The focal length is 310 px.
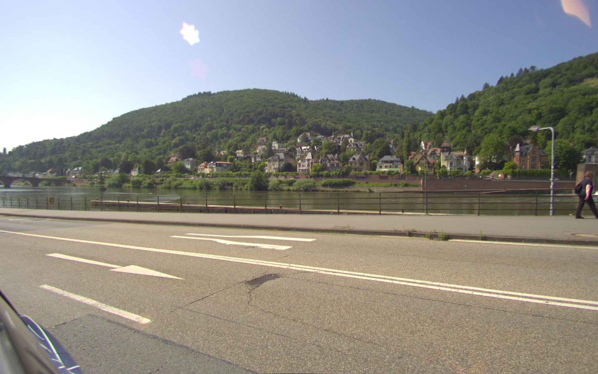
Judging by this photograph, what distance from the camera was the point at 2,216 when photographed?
80.3 ft

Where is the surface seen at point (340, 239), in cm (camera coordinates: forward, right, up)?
(1010, 151, -169)

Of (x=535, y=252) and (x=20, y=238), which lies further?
(x=20, y=238)

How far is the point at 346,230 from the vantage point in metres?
11.2

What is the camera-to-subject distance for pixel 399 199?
14020 millimetres

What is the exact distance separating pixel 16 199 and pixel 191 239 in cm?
3014

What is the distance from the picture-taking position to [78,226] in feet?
54.7

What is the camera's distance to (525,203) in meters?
12.4

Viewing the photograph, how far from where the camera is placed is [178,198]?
1918cm

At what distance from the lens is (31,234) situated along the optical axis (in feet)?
42.4

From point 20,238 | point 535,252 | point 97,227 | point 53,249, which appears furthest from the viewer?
point 97,227

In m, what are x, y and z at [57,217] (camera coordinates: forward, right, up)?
(21.14, -16.14, -2.06)

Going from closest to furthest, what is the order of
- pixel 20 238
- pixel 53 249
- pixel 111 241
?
pixel 53 249
pixel 111 241
pixel 20 238

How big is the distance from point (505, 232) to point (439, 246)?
2.46 meters

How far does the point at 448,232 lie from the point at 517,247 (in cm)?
194

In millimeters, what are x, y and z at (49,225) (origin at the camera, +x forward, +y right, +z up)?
(16706, -13196, -2080)

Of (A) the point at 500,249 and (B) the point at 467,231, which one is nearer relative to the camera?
(A) the point at 500,249

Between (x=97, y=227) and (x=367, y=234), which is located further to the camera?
(x=97, y=227)

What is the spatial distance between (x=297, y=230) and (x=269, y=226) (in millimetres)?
1628

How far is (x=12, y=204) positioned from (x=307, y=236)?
34.0 metres

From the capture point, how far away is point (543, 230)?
31.4ft

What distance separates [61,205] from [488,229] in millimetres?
29494

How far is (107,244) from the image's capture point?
9676mm
